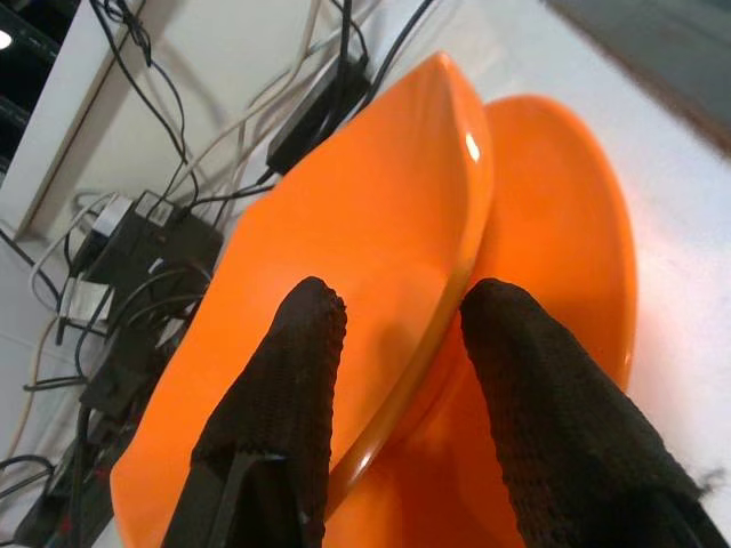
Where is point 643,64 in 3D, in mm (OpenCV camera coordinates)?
(105, -83, 173)

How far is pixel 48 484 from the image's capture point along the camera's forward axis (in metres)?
0.414

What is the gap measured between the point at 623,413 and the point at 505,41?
0.272 metres

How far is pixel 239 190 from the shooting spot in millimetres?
512

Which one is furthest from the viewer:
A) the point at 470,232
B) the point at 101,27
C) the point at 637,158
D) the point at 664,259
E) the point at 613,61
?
the point at 101,27

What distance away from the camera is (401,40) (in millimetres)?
405

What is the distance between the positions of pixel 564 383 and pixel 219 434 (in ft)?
0.159

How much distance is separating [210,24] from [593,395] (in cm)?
49.3

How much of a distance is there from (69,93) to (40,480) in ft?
1.337

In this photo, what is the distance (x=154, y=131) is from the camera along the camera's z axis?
51.9 centimetres

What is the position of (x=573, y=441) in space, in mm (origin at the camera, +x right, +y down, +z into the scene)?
(27, 21, 59)

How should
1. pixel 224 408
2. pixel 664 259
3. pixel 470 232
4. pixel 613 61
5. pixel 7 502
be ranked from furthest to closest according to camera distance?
pixel 7 502 → pixel 613 61 → pixel 664 259 → pixel 470 232 → pixel 224 408

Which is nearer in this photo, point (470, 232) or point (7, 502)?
point (470, 232)

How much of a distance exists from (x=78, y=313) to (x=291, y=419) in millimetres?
527

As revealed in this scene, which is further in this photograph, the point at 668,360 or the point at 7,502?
the point at 7,502

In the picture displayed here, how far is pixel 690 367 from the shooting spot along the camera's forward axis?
4.38 inches

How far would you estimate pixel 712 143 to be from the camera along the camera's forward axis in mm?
134

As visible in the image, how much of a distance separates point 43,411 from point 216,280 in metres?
0.423

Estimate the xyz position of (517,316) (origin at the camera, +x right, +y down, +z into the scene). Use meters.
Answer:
(0.026, 0.006, 0.080)

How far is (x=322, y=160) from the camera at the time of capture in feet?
0.708

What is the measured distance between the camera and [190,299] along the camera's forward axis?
1.540ft

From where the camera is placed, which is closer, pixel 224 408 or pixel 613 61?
pixel 224 408

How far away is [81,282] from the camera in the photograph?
0.502 metres
